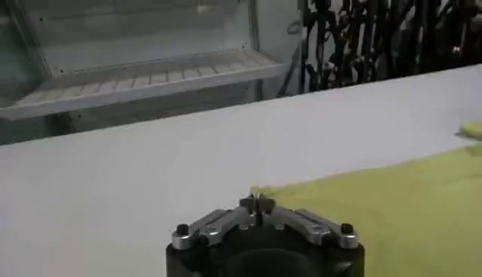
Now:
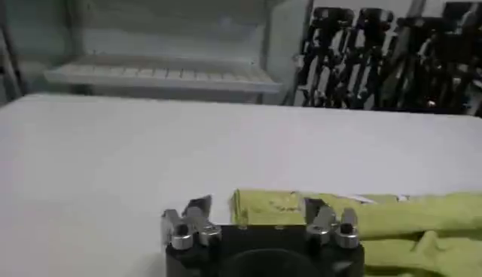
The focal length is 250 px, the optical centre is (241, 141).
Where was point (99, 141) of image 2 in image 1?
[59, 220]
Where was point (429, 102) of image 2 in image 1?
[454, 49]
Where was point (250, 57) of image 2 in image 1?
[239, 40]
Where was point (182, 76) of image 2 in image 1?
[168, 79]
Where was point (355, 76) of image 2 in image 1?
[362, 37]
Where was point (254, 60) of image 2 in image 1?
[245, 43]
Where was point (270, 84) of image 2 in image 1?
[268, 67]
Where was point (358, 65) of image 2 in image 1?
[364, 24]
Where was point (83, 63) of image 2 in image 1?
[50, 88]
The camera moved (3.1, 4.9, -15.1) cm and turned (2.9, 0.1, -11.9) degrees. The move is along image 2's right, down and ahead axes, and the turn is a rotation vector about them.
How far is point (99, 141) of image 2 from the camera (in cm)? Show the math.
Same point in image 1: (59, 220)
Lens distortion: small
With the camera's turn undone = (59, 220) rotated by (-2.9, -0.1, 11.9) degrees = (42, 194)
Parallax in x = 42 - 99 = -57 px
Pixels from centre = 42 - 241 = -199 px
Depth = (focal length × move right - pixels from centre × move ahead) / parallax = (250 × 3.1 - (-199) × (-15.1)) / (-57) = (775 - 3004.9) / (-57) = -2229.9 / (-57) = 39.1 cm
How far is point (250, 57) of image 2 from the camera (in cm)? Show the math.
Same point in image 1: (239, 40)
Lens distortion: small
With the camera's turn undone = (239, 40) rotated by (-2.9, -0.1, 11.9) degrees = (258, 56)
Parallax in x = 258 - 250 = 8 px, too small to triangulate
Depth by eye ≈ 136.2 cm
